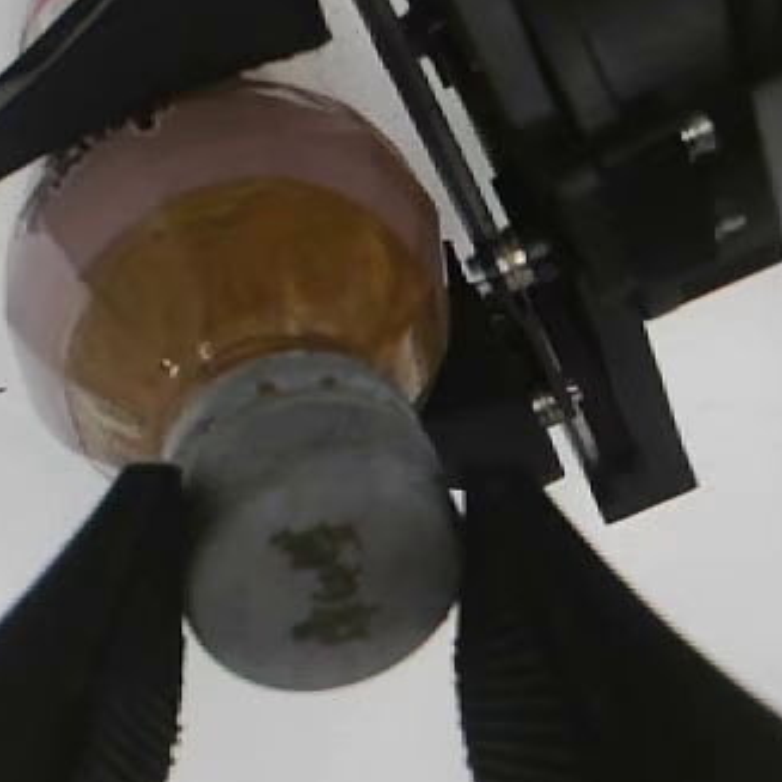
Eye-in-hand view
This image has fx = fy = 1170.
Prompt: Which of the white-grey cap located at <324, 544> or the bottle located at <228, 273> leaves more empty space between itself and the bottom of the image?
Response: the bottle

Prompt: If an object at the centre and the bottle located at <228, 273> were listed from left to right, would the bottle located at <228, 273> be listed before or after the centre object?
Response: before

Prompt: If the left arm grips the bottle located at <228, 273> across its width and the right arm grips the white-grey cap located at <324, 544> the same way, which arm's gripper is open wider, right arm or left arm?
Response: left arm

